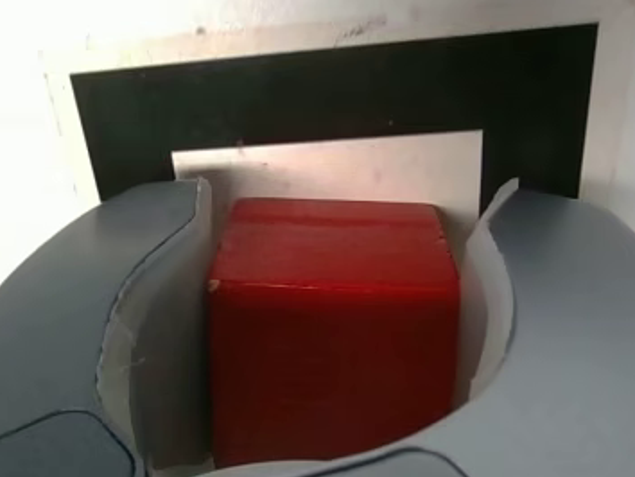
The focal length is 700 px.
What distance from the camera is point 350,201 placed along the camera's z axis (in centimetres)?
14.7

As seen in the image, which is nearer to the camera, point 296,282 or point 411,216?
point 296,282

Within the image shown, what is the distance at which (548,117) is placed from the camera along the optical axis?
137 millimetres

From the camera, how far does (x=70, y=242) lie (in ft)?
0.326

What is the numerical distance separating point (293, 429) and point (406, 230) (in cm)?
4.1

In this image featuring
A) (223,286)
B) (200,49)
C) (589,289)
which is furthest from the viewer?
(200,49)

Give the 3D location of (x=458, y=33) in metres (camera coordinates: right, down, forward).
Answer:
(0.025, -0.037, 0.130)

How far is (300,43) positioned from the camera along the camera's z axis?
0.433 feet

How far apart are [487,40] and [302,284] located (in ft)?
0.186

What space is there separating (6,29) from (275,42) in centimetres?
5.4

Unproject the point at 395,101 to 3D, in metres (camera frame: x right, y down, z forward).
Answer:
(0.014, -0.026, 0.137)

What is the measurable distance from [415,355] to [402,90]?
51 millimetres

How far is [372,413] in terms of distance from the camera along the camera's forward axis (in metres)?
0.118

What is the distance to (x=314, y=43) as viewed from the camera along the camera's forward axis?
13.2 centimetres

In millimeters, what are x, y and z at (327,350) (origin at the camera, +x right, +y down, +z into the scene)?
(1, 18, 114)

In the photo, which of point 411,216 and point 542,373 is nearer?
point 542,373

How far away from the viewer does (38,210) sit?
0.152 metres

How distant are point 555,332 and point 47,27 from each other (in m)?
0.107

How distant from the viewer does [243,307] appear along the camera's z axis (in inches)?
4.37

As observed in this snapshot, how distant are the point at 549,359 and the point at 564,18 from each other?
74 mm

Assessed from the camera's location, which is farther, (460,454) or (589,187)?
(589,187)

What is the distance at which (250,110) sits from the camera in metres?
0.139

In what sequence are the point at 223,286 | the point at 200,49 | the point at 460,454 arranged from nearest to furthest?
the point at 460,454
the point at 223,286
the point at 200,49
